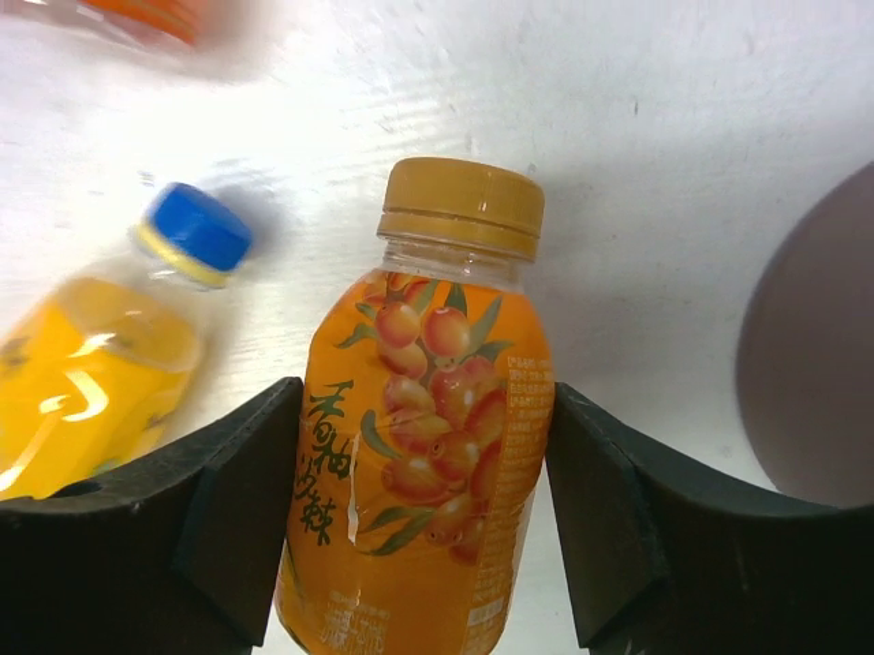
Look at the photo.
Question: Which way, left or right, is the wrong direction to pan the camera to centre the blue cap at <186, 217>? Format: JSON
Answer: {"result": "right"}

Question: To make the blue cap at <186, 217> bump the yellow-labelled bottle at <429, 392> by a sideways shove, should the shove go rightward or leftward, as the camera sees it? Format: JSON
Answer: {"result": "rightward"}

Question: After mirroring the image left-to-right, which would appear higher, the blue cap at <186, 217> or the yellow-labelled bottle at <429, 392>? Format: JSON
Answer: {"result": "the blue cap"}

